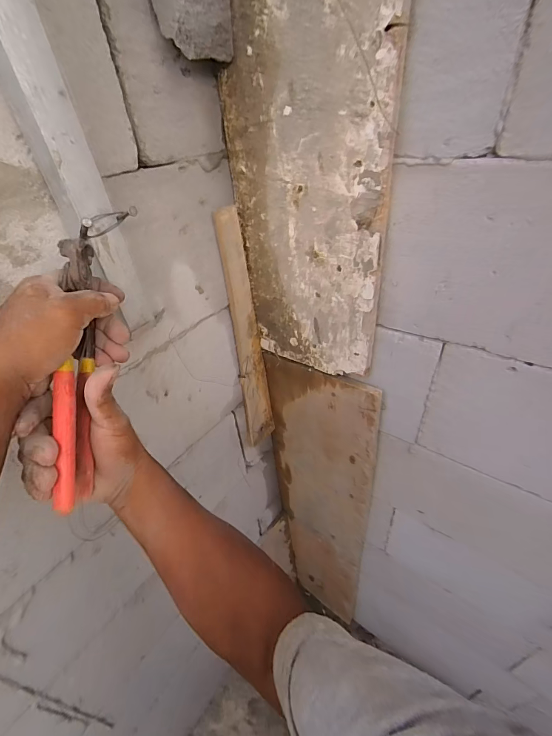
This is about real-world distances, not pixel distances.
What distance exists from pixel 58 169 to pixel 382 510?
29.73 inches

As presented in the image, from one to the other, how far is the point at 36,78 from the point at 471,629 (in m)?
1.159

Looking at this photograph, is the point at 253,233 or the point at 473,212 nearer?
the point at 473,212

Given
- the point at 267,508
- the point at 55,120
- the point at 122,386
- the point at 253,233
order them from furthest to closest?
the point at 267,508 > the point at 253,233 > the point at 122,386 > the point at 55,120

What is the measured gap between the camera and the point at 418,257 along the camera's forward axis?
392 millimetres

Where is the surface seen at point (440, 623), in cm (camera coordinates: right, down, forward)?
(41.9, 65.1, 85.2)

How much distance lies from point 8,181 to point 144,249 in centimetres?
13.5

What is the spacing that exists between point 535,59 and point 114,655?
97.0 cm

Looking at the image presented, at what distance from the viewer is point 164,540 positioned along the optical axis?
0.997 feet

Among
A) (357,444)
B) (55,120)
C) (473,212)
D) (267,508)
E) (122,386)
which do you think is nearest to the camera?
(55,120)

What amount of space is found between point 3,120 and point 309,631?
48.0 centimetres

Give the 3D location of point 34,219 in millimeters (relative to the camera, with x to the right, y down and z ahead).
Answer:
(-219, -135, 302)

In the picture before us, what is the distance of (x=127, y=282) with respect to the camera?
34.6 centimetres

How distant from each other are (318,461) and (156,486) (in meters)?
0.482

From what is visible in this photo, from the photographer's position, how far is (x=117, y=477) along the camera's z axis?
0.992ft

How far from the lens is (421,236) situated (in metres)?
0.377

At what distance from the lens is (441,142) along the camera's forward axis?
318mm

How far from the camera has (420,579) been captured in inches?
32.28

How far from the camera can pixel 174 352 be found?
18.92 inches

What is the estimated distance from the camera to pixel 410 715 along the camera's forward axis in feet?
0.639

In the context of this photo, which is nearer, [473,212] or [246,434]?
[473,212]

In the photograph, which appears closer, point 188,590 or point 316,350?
point 188,590

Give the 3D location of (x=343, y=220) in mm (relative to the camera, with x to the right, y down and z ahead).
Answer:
(80, -175, 396)
